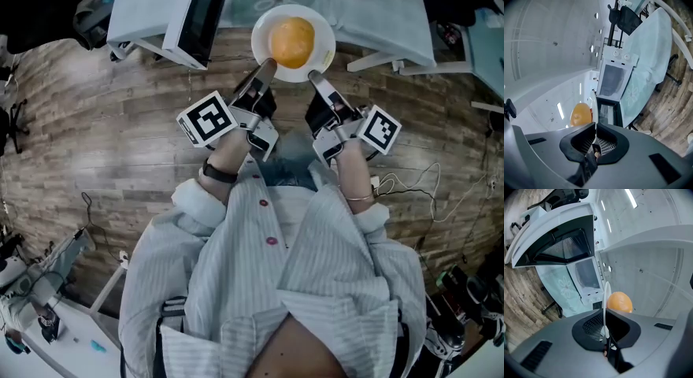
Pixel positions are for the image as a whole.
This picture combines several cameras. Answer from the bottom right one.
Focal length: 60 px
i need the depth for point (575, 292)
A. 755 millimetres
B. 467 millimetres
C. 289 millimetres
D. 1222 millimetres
B
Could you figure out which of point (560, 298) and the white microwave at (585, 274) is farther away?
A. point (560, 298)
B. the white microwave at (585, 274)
B
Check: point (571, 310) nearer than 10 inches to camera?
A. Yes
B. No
B
